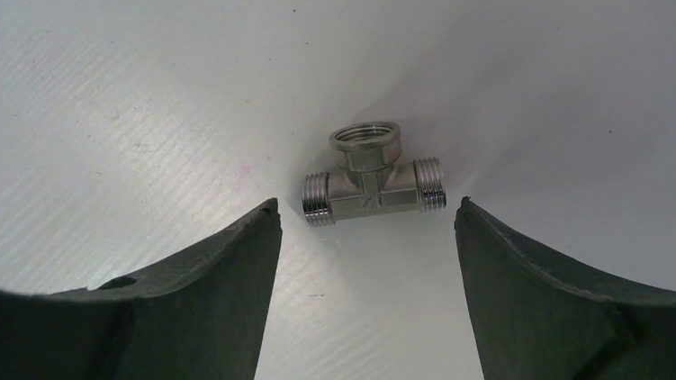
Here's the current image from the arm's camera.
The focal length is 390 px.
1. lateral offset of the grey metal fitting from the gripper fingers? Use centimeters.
0.4 to the right
